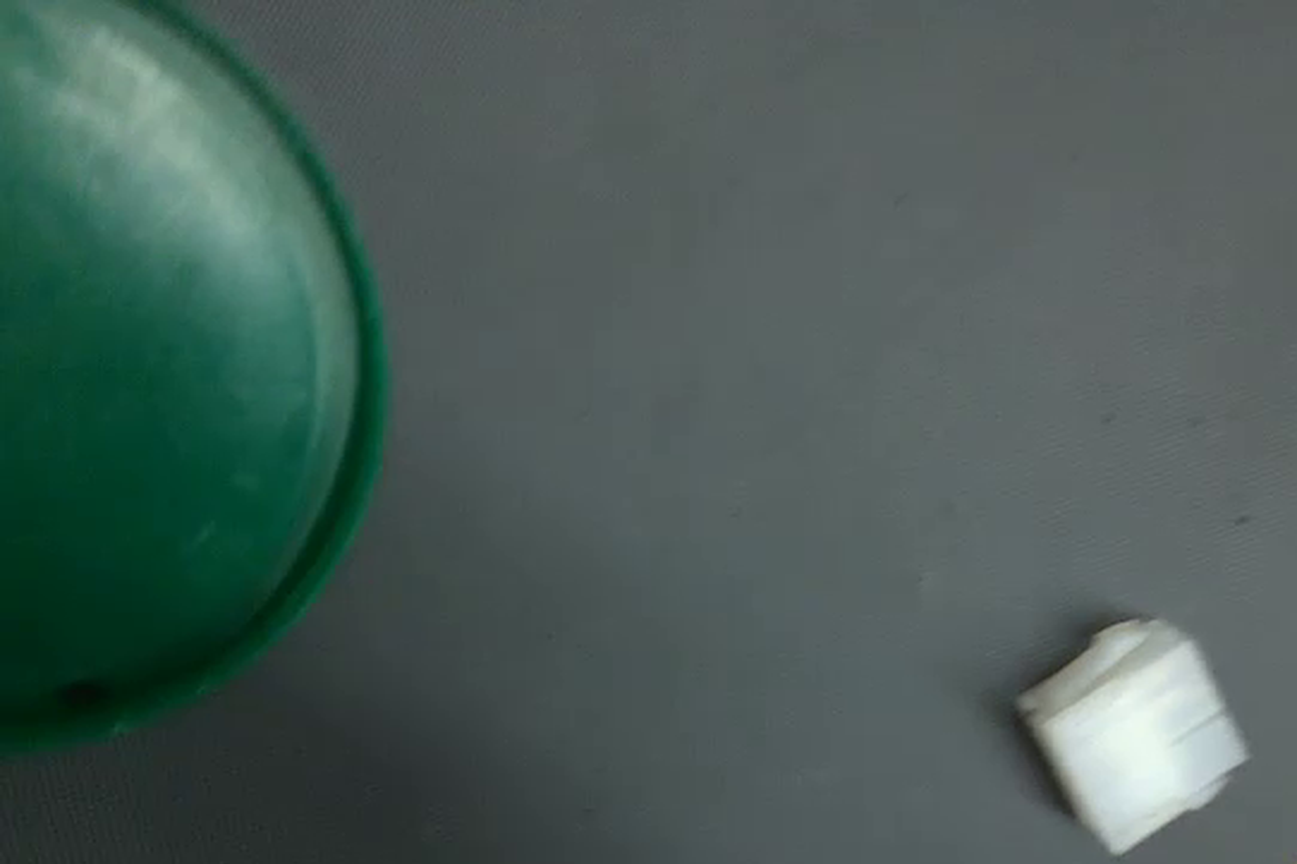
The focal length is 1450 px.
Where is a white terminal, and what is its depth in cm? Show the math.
Position in the image: (1135, 731)
Edge pixels: (1086, 647), (1187, 813)
Size in the image = sqrt((1187 - 1086)**2 + (813 - 647)**2) = 194 px
True size ~ 2.9 cm
Distance = focal length * true size / size in the image = 1450 * 2.9 / 194 = 21.7 cm
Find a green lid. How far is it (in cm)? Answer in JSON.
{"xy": [149, 381], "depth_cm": 16.7}
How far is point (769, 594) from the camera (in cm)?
20.0
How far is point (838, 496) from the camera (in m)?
0.199
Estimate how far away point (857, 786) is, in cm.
21.2
